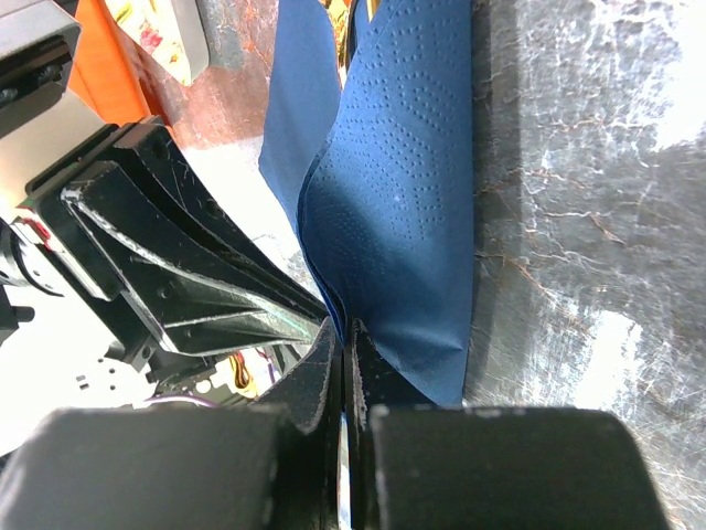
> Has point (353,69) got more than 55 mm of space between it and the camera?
yes
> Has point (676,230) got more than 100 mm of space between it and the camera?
no
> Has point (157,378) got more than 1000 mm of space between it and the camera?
no
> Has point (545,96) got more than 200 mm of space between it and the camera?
no
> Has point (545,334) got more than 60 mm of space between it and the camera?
yes
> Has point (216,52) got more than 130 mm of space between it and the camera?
yes
